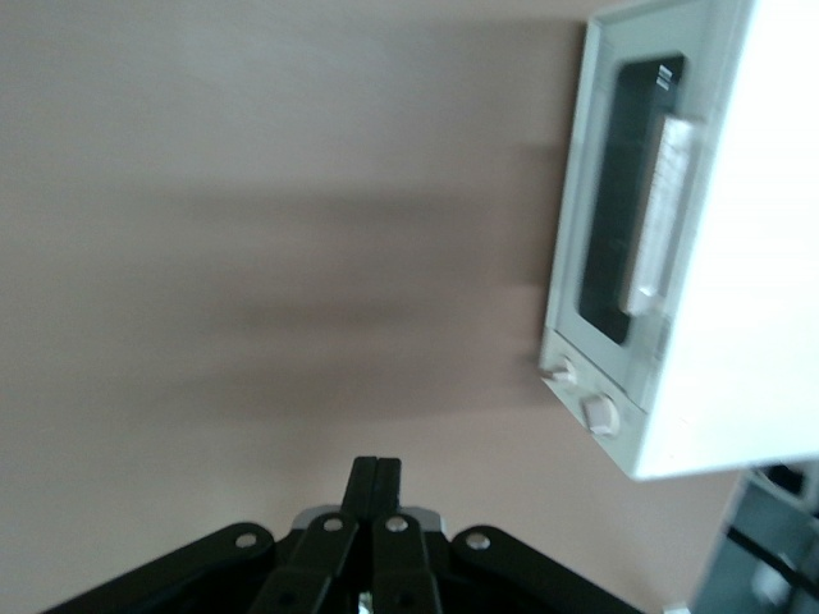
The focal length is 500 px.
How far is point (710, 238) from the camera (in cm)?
32.5
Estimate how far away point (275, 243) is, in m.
0.466
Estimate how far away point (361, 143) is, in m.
0.450
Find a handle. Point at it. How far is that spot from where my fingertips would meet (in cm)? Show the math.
Where the fingertips would meet: pixel (384, 477), depth ≈ 15.5 cm
Handle: pixel (672, 143), depth ≈ 30.9 cm
Forward = object depth − fingertip depth = 30.9 − 15.5 = 15.4 cm
Right of the fingertips ≈ 17.2 cm
Down from the fingertips ≈ -15.7 cm
Distance = √(forward² + right² + down²) = √(15.4² + 17.2² + (-15.7)²) = 27.9 cm
